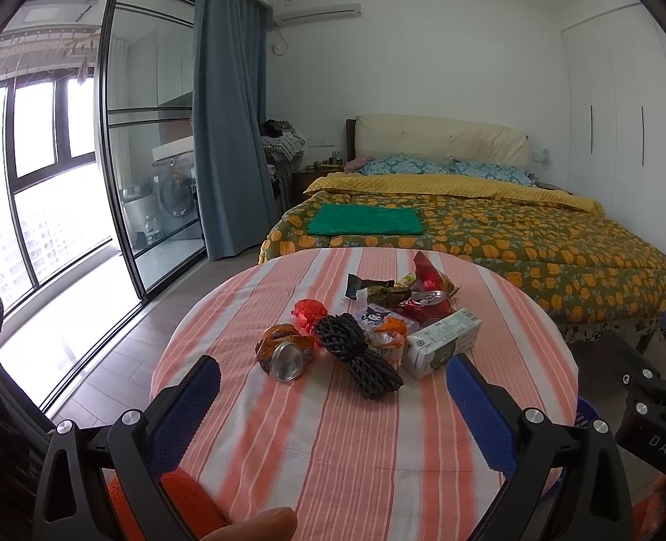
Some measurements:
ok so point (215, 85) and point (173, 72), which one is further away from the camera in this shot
point (173, 72)
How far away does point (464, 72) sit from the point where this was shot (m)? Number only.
1.91
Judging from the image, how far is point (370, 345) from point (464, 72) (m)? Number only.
2.80
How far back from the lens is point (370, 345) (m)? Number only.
0.34
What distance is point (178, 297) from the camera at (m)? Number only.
1.52
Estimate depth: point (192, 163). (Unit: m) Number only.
2.14
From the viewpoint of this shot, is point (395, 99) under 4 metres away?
Yes
